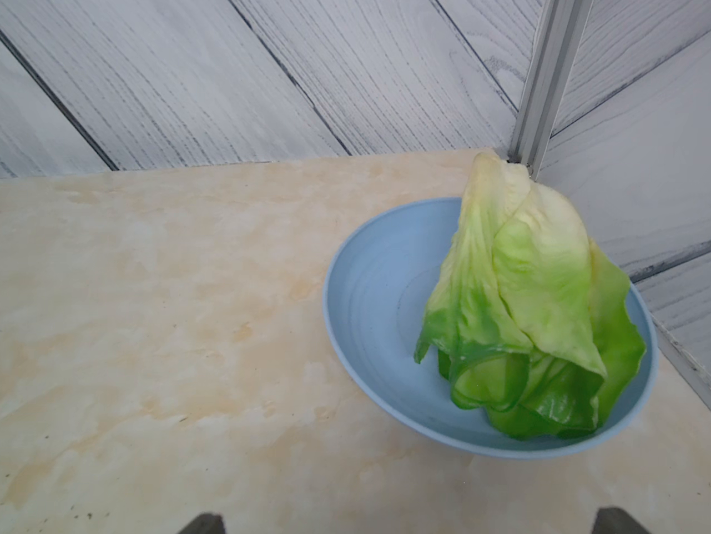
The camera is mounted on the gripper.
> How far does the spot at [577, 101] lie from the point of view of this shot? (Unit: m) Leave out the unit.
0.361
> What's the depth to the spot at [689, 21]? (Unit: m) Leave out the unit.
0.256
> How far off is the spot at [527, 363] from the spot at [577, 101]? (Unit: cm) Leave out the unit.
32.3
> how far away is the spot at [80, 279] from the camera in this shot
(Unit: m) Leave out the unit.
0.276
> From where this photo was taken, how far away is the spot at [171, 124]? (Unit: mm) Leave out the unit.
374
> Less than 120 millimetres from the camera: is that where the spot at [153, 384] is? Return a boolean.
false
